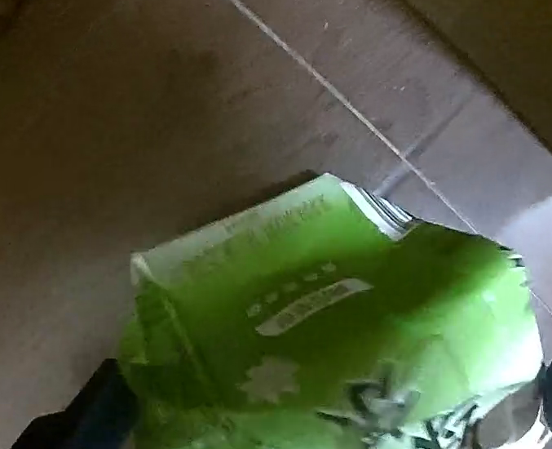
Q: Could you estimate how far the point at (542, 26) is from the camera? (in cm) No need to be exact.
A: I'd estimate 11 cm.
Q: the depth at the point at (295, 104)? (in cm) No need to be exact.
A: That's 15 cm.
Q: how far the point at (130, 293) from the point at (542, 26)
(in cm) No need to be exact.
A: Close to 14 cm.
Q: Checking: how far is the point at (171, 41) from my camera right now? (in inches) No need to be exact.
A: 6 in or so.
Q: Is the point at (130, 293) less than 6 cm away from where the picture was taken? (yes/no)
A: no
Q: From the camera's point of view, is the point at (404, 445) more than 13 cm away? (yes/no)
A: no
